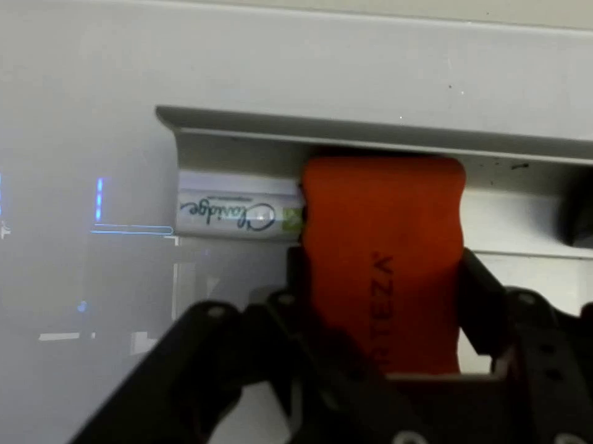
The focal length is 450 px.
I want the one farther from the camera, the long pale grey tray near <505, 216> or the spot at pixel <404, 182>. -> the long pale grey tray near <505, 216>
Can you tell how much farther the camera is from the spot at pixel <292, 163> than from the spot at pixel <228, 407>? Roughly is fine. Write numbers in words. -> five centimetres
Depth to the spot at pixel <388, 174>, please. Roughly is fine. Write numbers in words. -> fifteen centimetres
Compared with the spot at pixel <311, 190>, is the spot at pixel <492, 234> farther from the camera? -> yes
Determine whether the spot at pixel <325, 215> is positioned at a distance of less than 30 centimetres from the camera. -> yes
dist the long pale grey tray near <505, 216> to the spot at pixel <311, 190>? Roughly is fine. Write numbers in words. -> nine centimetres
